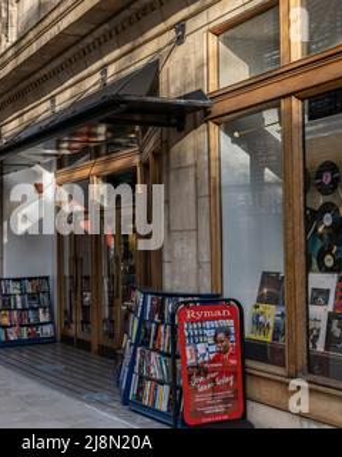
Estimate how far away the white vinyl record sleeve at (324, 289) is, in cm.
569.5
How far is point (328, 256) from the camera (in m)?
5.680
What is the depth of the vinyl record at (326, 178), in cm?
575.8
